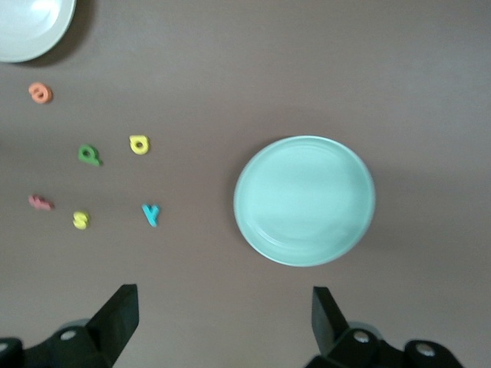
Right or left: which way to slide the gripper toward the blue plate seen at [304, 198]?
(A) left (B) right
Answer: (B) right
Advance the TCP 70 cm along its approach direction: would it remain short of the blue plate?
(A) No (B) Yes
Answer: (A) No
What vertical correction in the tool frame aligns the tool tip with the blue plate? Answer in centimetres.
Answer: 0.6 cm up
